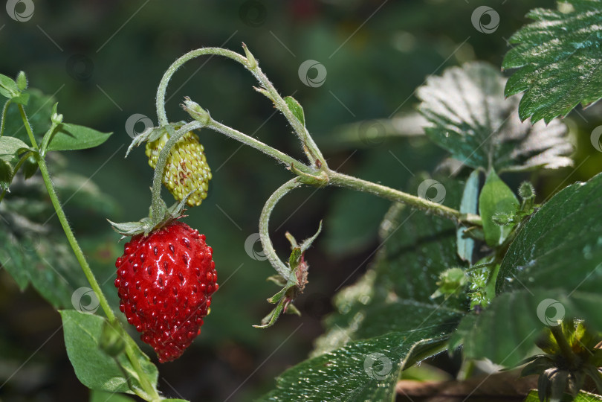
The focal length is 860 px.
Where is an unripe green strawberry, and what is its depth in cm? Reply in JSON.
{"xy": [183, 167], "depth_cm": 10.7}
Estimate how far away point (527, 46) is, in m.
0.118
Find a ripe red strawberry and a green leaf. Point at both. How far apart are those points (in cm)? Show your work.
Ripe red strawberry: at (167, 286), depth ≈ 10.8 cm
Green leaf: at (488, 122), depth ≈ 14.6 cm
Difference across the image ≈ 5.4 cm
Depth difference = 14.6 − 10.8 = 3.8 cm
Total distance = √(difference across the image² + depth difference²) = √(5.4² + 3.8²) = 6.6 cm
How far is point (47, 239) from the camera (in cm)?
14.2
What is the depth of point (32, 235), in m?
0.140
